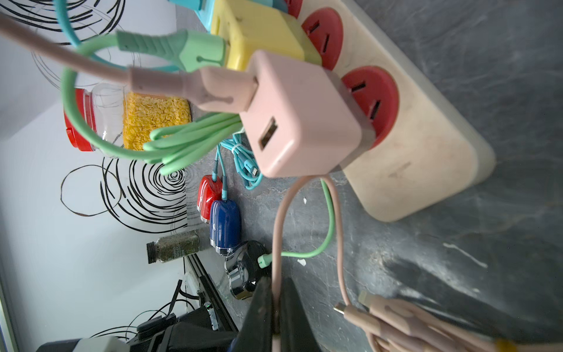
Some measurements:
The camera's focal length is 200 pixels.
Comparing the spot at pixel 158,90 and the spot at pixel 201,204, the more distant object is the spot at pixel 201,204.
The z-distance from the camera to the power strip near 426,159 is 3 inches.
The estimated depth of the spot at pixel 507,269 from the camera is 3 inches.
